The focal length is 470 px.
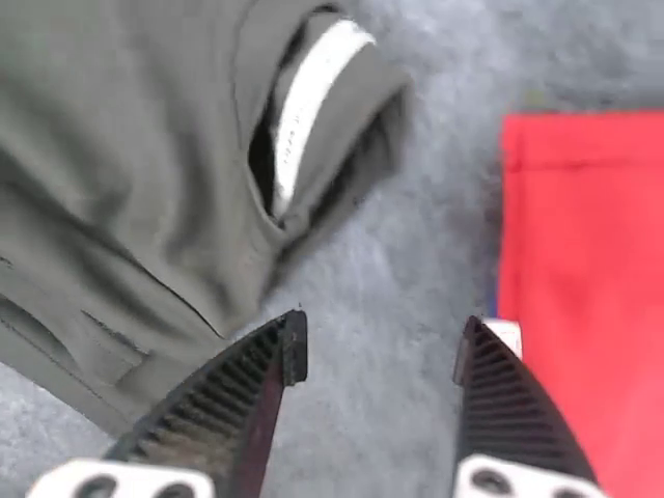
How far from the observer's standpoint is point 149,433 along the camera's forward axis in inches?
3.32

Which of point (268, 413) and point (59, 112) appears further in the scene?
point (59, 112)

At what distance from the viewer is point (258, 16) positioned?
176 mm

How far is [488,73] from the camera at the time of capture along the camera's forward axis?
0.632 ft

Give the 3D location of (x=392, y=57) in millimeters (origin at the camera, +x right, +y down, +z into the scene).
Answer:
(20, -77, 188)

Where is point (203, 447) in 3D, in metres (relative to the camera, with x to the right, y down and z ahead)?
(-0.024, 0.035, 0.083)

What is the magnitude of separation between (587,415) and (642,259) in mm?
63

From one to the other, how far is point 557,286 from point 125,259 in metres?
0.174

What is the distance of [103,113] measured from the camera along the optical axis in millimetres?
183

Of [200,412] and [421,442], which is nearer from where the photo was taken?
[200,412]

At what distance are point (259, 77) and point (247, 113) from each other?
0.047ft

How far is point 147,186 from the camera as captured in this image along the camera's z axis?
19.0cm

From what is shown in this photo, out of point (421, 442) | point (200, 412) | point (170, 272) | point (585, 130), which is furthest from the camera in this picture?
point (421, 442)

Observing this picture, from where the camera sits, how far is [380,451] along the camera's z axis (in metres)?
0.229

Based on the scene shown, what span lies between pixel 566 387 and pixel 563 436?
105 mm

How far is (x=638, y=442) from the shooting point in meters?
0.188

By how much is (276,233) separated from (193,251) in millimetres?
36

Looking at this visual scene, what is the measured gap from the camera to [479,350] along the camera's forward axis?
0.113 meters

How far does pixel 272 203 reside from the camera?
0.192 meters

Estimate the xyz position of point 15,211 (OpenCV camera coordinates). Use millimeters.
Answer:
(-130, -15, 186)

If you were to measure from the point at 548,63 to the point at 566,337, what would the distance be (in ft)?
0.364

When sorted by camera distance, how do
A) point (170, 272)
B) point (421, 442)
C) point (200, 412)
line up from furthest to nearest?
1. point (421, 442)
2. point (170, 272)
3. point (200, 412)

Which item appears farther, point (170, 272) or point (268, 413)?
point (170, 272)
